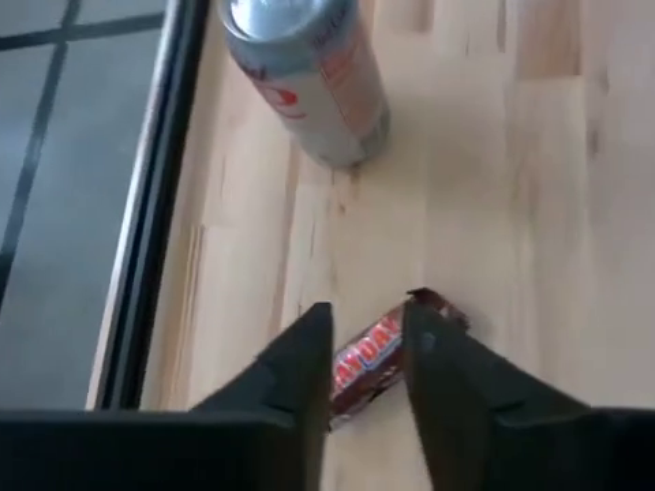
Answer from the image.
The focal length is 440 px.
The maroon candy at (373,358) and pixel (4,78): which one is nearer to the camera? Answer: the maroon candy at (373,358)
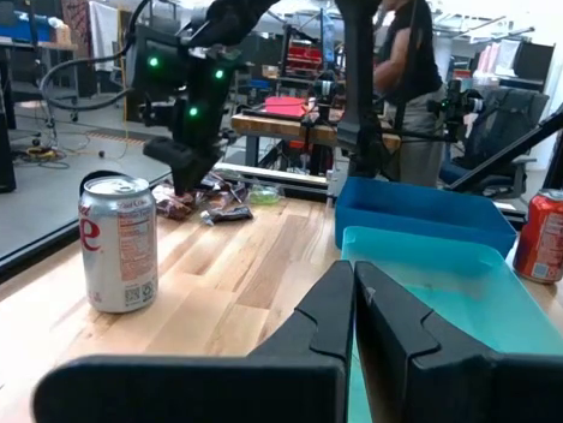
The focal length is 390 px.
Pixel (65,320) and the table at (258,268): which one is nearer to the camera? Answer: pixel (65,320)
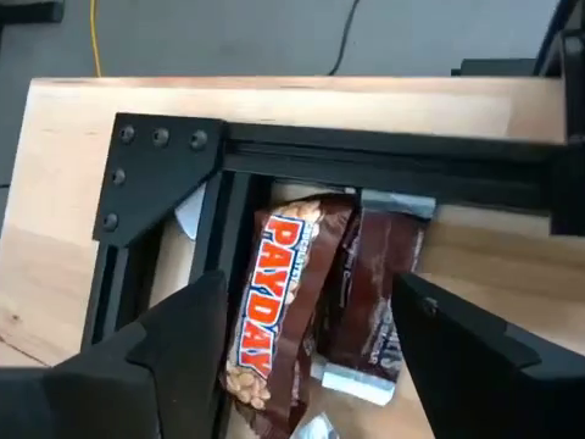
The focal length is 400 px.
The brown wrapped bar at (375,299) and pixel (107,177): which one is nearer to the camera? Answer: the brown wrapped bar at (375,299)
